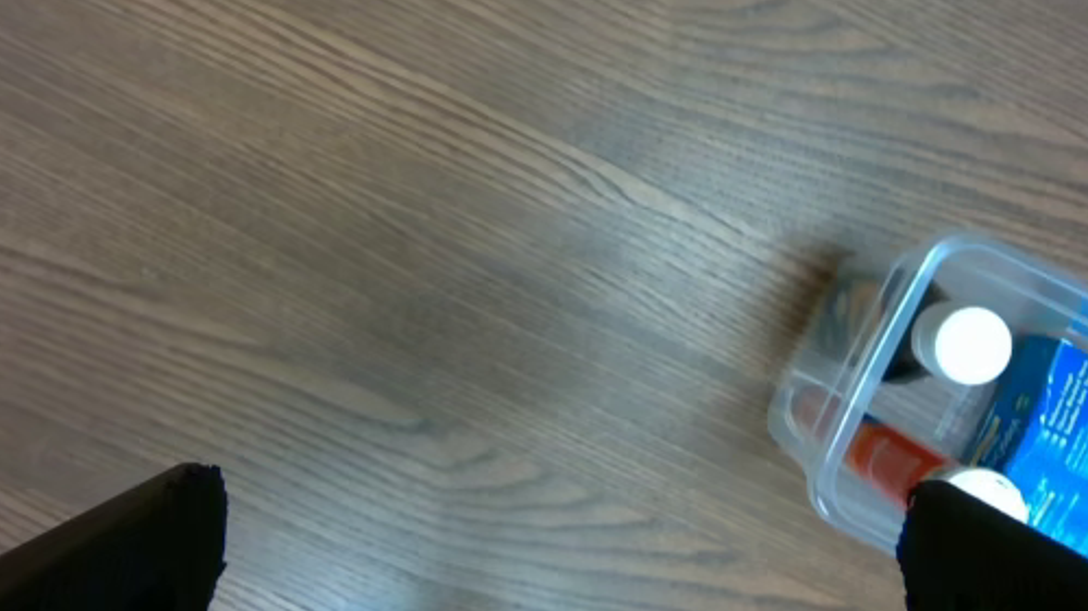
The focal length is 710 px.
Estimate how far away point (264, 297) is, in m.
0.363
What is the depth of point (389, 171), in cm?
36.5
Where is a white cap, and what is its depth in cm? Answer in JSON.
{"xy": [962, 339], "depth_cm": 26.3}
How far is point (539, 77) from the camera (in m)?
0.367
